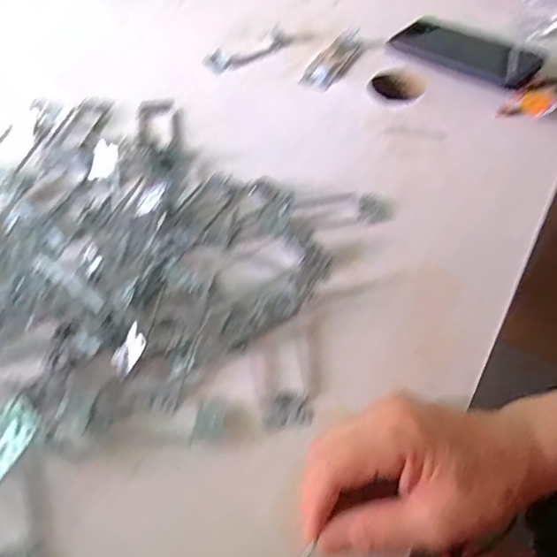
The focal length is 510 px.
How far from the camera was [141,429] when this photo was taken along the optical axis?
13.73 inches

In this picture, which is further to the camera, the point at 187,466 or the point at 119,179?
the point at 119,179

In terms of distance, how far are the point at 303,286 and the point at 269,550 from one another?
186 mm

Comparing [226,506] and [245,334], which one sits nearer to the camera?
[226,506]

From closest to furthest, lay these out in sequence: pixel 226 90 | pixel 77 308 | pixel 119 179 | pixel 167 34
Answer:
pixel 77 308 → pixel 119 179 → pixel 226 90 → pixel 167 34

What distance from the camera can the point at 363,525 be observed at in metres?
0.279

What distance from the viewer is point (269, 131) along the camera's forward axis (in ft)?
1.825

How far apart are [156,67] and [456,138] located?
36.6cm

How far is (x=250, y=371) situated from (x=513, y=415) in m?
0.171

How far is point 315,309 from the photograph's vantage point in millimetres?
400

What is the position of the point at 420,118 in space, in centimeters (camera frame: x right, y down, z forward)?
(14.5, -16.4, 52.7)

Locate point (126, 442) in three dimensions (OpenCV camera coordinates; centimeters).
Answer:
(-10.1, 10.9, 34.3)

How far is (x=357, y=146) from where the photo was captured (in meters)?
0.527

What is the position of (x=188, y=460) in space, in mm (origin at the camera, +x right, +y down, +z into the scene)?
(-58, 118, 333)

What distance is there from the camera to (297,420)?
13.85 inches

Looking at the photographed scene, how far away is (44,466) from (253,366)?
150 mm

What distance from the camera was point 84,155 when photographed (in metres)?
0.491

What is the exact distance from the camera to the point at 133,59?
655mm

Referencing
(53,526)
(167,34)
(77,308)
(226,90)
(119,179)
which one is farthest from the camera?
(167,34)

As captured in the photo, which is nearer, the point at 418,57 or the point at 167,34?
the point at 418,57

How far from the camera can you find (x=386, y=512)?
0.911 ft

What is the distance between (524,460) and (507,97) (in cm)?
40.2

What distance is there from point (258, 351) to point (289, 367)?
2.5 centimetres
